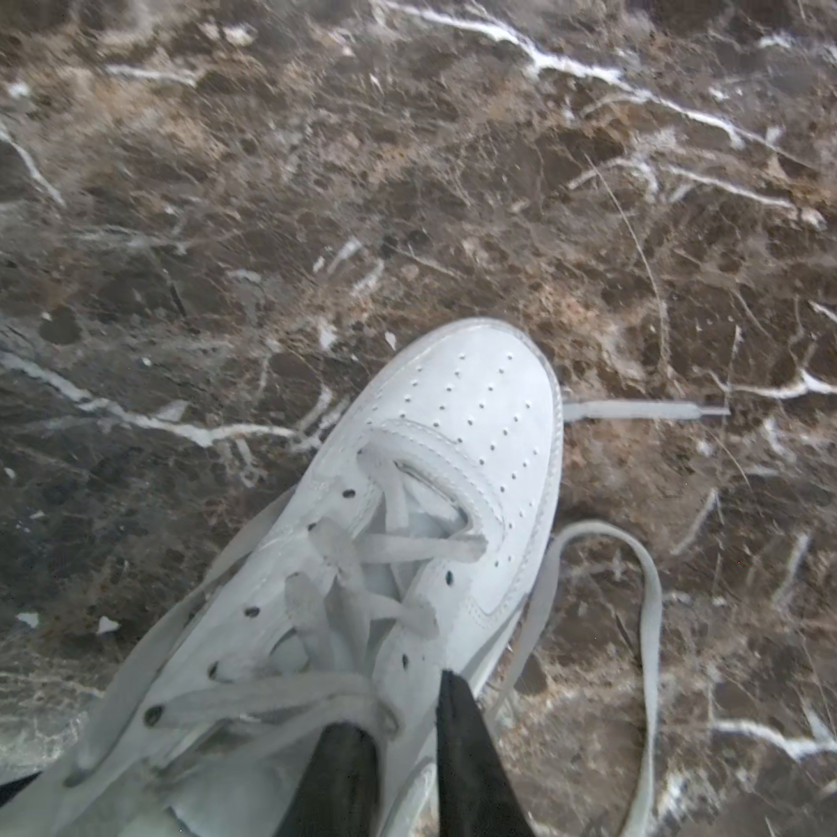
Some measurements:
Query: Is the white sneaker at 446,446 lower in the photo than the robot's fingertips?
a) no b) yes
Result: a
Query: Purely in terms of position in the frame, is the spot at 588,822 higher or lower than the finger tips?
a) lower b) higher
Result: a
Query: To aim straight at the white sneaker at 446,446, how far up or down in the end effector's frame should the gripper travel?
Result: up by 0.017 m
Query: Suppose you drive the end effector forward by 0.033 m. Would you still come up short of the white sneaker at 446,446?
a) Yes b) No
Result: a
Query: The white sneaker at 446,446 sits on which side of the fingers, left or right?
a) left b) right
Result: b
